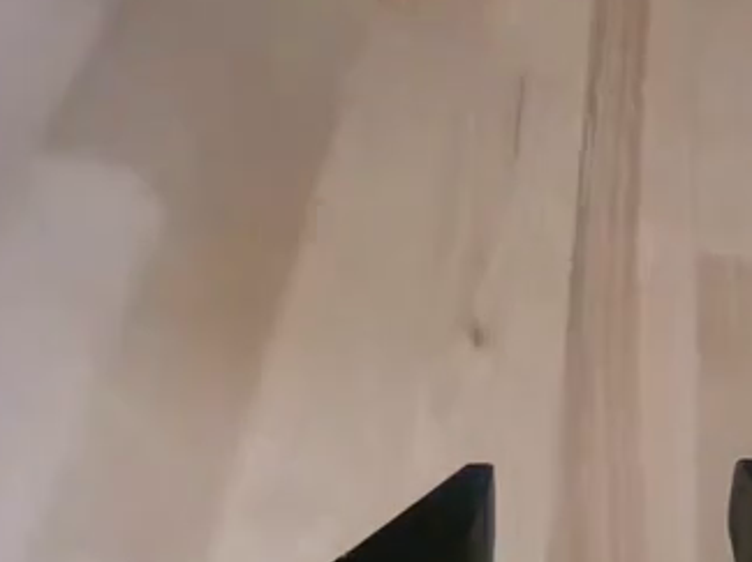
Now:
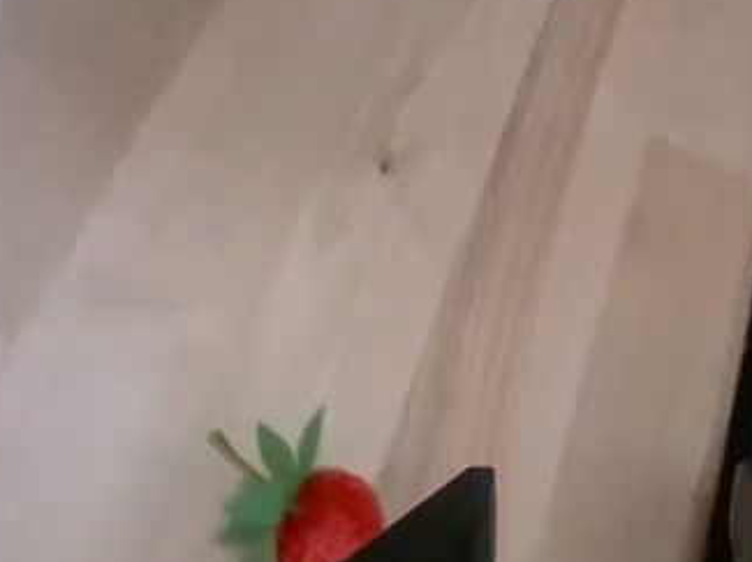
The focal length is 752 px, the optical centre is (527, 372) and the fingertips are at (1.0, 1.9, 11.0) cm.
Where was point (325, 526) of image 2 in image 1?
out of view
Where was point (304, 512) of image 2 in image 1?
out of view
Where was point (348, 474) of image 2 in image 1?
out of view
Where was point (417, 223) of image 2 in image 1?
[517, 380]
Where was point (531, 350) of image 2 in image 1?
[644, 478]
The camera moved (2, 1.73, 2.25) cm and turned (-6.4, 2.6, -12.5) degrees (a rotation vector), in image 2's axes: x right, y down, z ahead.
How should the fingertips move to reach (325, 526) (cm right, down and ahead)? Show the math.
Match in image 1: out of view, so can't triangulate
Depth by eye ≈ 15.6 cm
Right of the camera = (x - centre x) × depth / focal length = (325 - 527) × 15.6 / 752 = -4.2 cm
Down from the camera = (y - centre y) × depth / focal length = (526 - 372) × 15.6 / 752 = 3.2 cm
Offset = (right, down, depth) - fingertips = (-4.2, 3.2, 15.6) - (1.0, 1.9, 11.0) = (-5.2, 1.3, 4.6) cm
Between the fingers? no
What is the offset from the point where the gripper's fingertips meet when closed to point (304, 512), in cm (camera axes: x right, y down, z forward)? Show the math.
Match in image 1: out of view, so can't triangulate
Depth by eye ≈ 16.1 cm
Right of the camera = (x - centre x) × depth / focal length = (304 - 527) × 16.1 / 752 = -4.8 cm
Down from the camera = (y - centre y) × depth / focal length = (512 - 372) × 16.1 / 752 = 3.0 cm
Offset = (right, down, depth) - fingertips = (-4.8, 3.0, 16.1) - (1.0, 1.9, 11.0) = (-5.8, 1.1, 5.1) cm
Between the fingers? no
